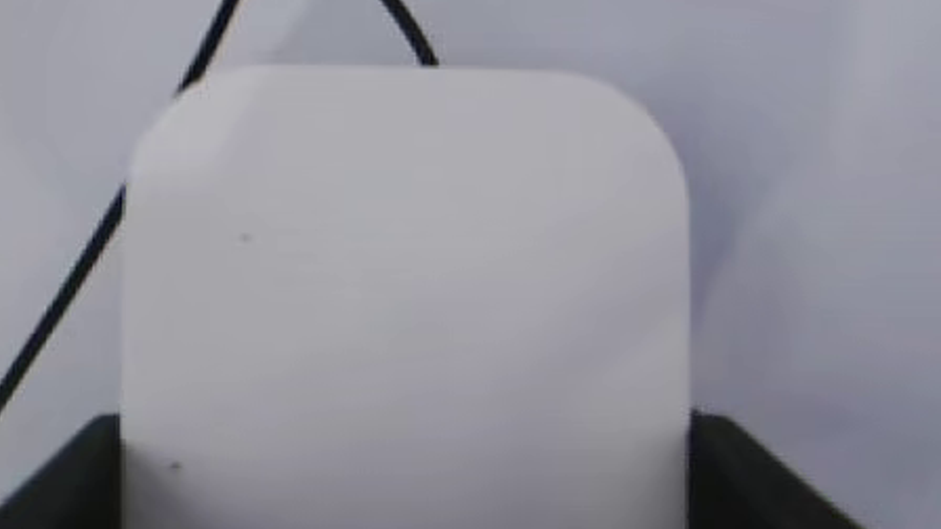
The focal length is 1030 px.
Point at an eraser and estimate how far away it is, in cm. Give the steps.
Position in the image: (402, 324)
Endpoints: (120, 433), (685, 440)
Size in the image = √((685 − 120)² + (440 − 433)²) = 565 px
Actual size ≈ 5.9 cm
Depth = focal length × actual size ÷ size in the image = 1030 × 5.9 ÷ 565 = 10.8 cm
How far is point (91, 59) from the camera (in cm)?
13.4
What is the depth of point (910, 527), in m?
0.136
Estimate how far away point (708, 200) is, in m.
0.133
